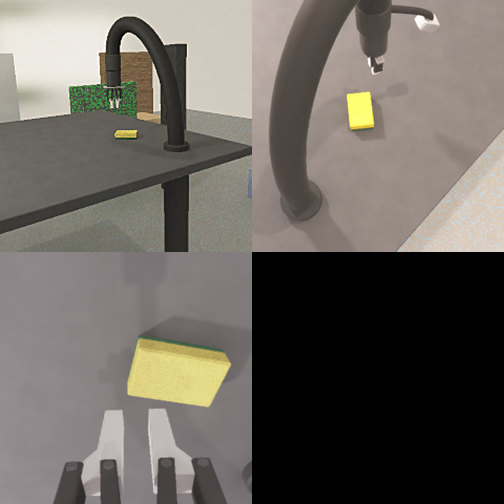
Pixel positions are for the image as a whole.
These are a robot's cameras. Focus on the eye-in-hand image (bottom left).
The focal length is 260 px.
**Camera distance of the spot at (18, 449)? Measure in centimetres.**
about 35 centimetres

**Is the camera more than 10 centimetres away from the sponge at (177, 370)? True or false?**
true

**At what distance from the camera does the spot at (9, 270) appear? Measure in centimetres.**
about 21 centimetres

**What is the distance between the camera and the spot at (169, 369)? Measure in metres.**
about 0.24 metres

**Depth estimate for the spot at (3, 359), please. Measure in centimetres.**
about 26 centimetres

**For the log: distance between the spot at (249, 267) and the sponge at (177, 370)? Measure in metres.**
about 0.10 metres

